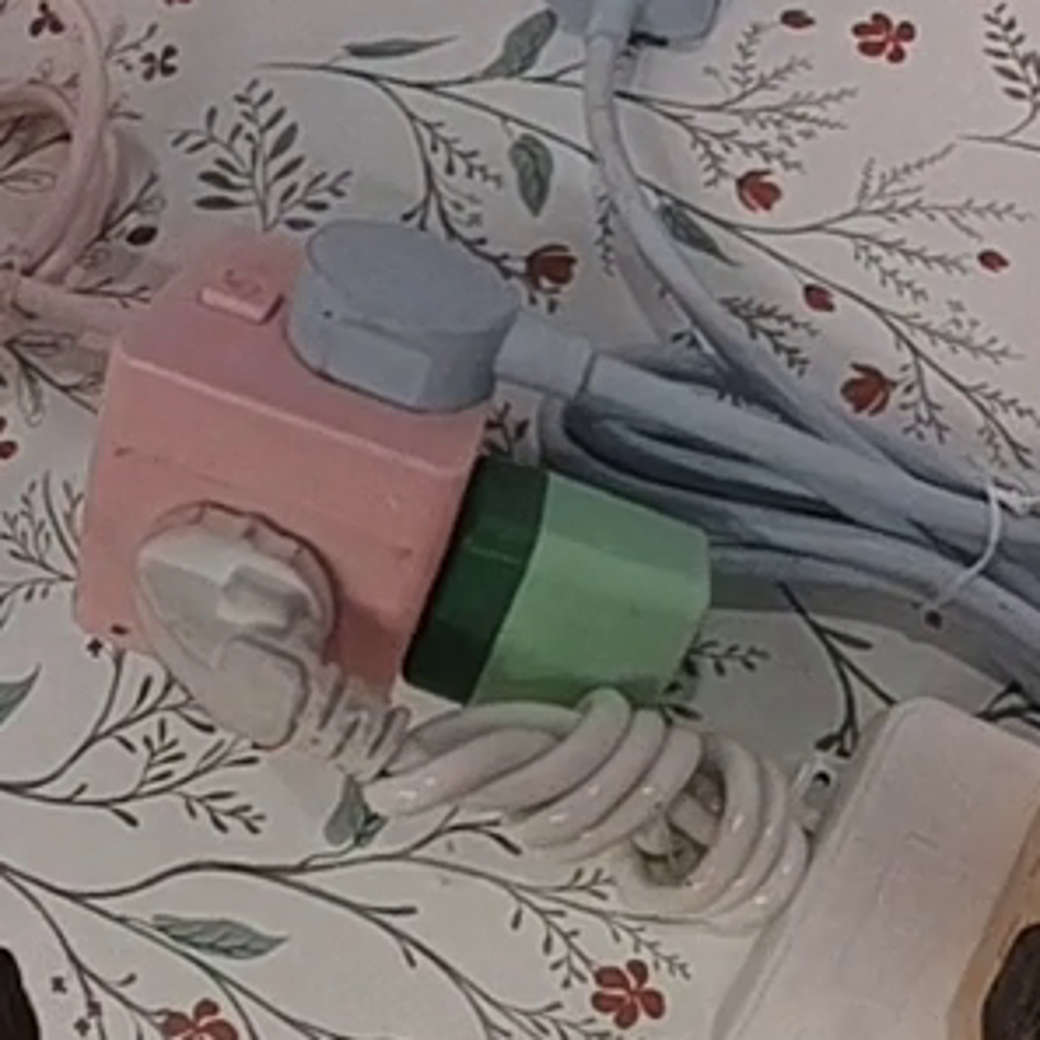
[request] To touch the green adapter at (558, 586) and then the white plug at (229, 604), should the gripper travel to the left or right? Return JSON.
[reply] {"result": "left"}
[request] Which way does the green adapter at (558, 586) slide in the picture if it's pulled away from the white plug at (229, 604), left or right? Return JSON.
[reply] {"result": "right"}
